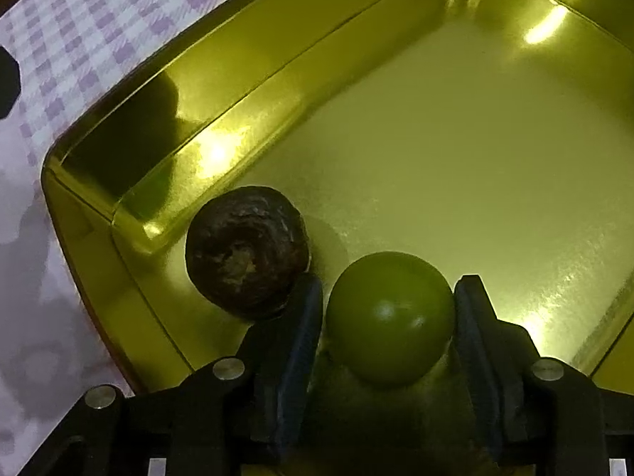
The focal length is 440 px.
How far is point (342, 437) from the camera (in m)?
0.120
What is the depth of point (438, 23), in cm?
20.0
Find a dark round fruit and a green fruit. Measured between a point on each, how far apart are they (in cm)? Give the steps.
Dark round fruit: pixel (246, 241), depth: about 12.4 cm
Green fruit: pixel (389, 321), depth: about 10.7 cm
Offset in the image plane: about 4.5 cm
Depth offset = 12.4 - 10.7 = 1.7 cm
Distance = sqrt(offset in the image plane^2 + depth offset^2) = sqrt(4.5^2 + 1.7^2) = 4.8 cm
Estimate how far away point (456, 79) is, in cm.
18.4
